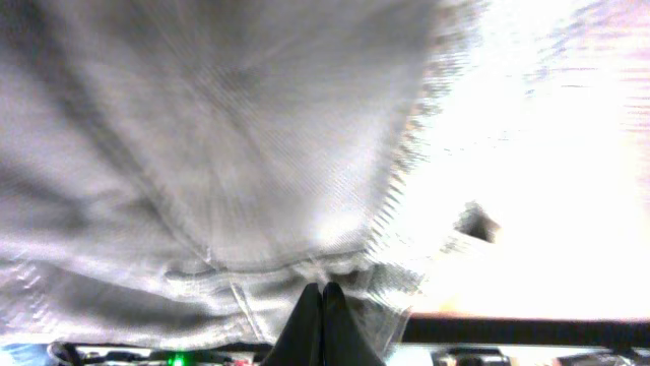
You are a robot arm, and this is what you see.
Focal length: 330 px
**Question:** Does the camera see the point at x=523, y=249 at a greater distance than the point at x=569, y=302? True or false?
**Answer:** False

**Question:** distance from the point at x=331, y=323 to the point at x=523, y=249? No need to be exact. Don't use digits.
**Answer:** Eleven centimetres

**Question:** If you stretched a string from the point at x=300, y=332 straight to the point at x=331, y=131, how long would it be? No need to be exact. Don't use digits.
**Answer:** Five centimetres

